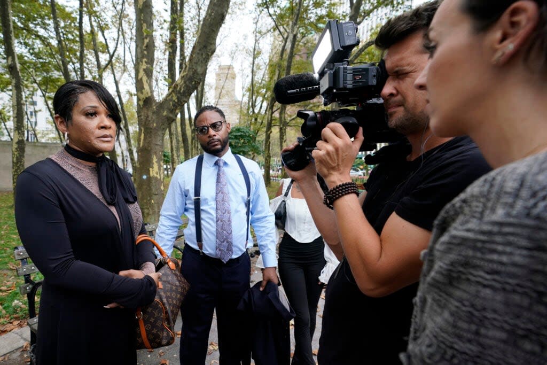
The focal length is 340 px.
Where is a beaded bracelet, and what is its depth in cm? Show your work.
Position in the image: (340, 192)
Edge pixels: (322, 202), (356, 184)
Apparent span = √((356 − 322)² + (202 − 184)²) = 38 px
Physical span ≈ 7.8 cm
Distance from the camera = focal length × physical span ÷ apparent span = 340 × 7.8 ÷ 38 = 69.8 cm
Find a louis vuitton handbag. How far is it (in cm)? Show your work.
Position in the image: (162, 303)
Edge pixels: (154, 348), (167, 256)
Apparent span = √((167 − 154)² + (348 − 256)²) = 93 px
Physical span ≈ 27.4 cm
Distance from the camera = focal length × physical span ÷ apparent span = 340 × 27.4 ÷ 93 = 100.2 cm
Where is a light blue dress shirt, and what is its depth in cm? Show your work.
Position in the image: (209, 206)
Edge pixels: (165, 197), (274, 220)
Apparent span = √((274 − 165)² + (220 − 197)²) = 111 px
Physical span ≈ 48.9 cm
Distance from the camera = focal length × physical span ÷ apparent span = 340 × 48.9 ÷ 111 = 149.8 cm
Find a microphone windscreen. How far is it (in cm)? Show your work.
Position in the image: (296, 88)
Edge pixels: (273, 93), (318, 83)
Apparent span = √((318 − 273)² + (93 − 83)²) = 46 px
Physical span ≈ 11.8 cm
Distance from the camera = focal length × physical span ÷ apparent span = 340 × 11.8 ÷ 46 = 87.2 cm
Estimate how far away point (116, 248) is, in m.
0.964
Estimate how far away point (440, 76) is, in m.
0.479
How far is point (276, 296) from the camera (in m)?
1.333
